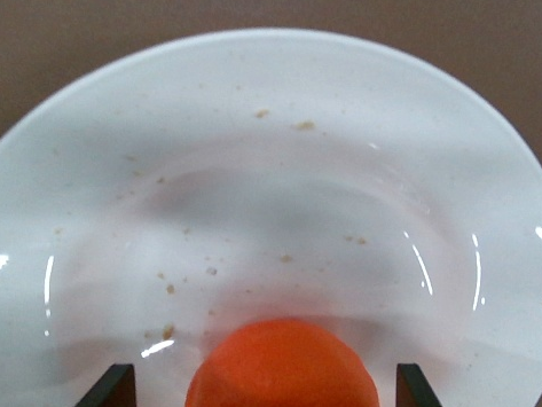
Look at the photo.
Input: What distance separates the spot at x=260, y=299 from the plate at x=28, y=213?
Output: ~3.5 inches
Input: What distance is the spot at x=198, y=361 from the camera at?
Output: ~7.3 inches
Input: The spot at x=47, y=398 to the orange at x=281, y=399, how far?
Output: ~3.7 inches
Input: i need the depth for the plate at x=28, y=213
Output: ~5.6 inches
